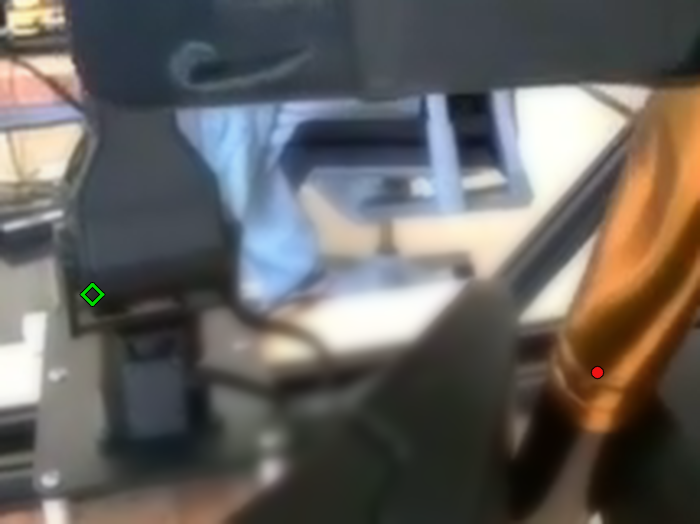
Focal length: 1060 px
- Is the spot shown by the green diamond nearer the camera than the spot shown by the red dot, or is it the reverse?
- the spot shown by the red dot
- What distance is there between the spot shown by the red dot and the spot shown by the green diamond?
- 45.6 centimetres
